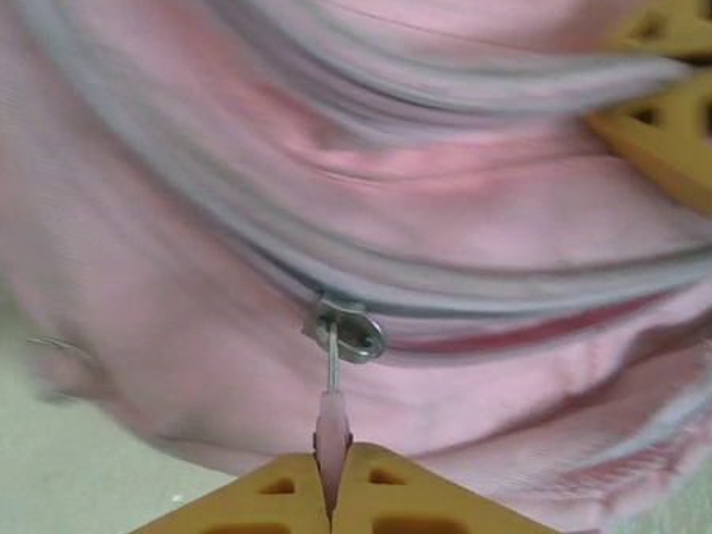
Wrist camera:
deeper of the spot at pixel (451, 377) and the spot at pixel (686, 131): the spot at pixel (451, 377)
deeper of the spot at pixel (214, 96) and the spot at pixel (412, 390): the spot at pixel (412, 390)
deeper of the spot at pixel (390, 208) and the spot at pixel (151, 504): the spot at pixel (151, 504)
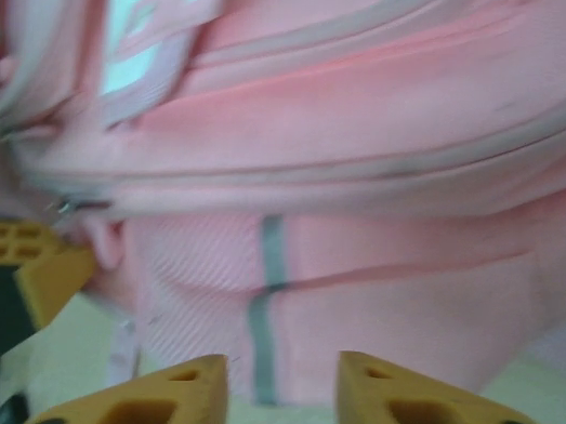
deeper of the spot at pixel (106, 400) and the spot at pixel (139, 228): the spot at pixel (139, 228)
deeper of the spot at pixel (398, 267) and the spot at pixel (79, 314): the spot at pixel (79, 314)
deeper of the spot at pixel (460, 48) and the spot at pixel (331, 418): the spot at pixel (331, 418)
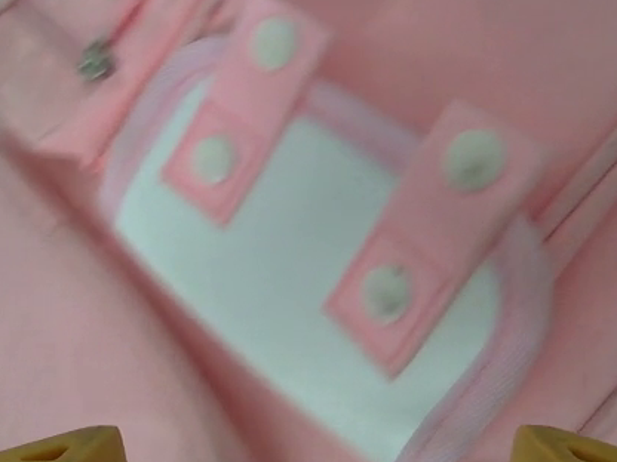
deeper of the spot at pixel (110, 67) and the spot at pixel (212, 96): the spot at pixel (110, 67)
